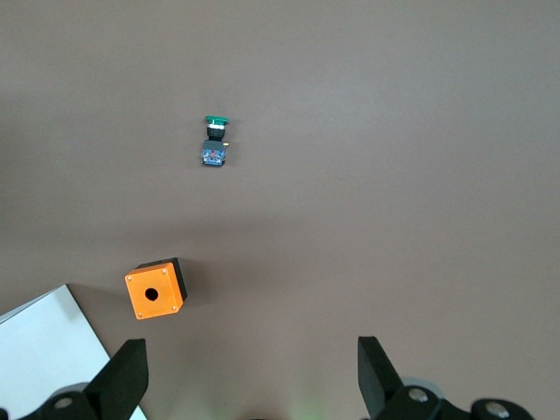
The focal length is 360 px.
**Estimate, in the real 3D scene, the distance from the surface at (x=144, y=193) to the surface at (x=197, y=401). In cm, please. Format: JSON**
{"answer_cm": 41.1}

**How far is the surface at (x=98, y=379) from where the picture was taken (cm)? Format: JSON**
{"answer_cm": 11.7}

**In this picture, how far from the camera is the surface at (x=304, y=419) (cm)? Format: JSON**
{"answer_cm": 68.8}

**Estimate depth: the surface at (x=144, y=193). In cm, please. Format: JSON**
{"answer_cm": 61.6}

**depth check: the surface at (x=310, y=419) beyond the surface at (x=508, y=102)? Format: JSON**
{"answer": true}

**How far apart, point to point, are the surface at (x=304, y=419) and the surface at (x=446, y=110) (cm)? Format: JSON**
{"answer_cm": 62.4}

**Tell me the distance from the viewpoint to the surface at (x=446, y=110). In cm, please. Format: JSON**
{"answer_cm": 59.5}

